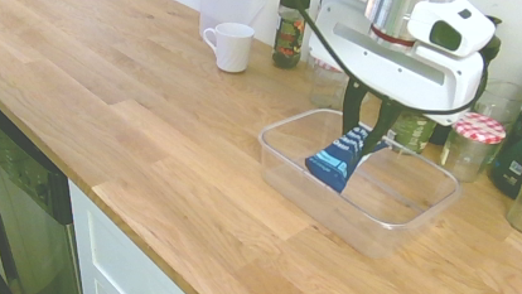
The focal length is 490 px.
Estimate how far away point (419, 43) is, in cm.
49.9
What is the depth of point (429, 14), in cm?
47.2
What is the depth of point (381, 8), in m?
0.496
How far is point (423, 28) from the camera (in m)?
0.482
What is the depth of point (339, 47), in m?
0.576
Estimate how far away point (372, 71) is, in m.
0.559
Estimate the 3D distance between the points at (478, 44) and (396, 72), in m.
0.090
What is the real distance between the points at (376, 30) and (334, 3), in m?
0.065
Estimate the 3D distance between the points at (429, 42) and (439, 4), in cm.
3.5
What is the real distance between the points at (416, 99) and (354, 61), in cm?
8.5
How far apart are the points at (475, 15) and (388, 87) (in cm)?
10.9
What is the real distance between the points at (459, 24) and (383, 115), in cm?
13.7
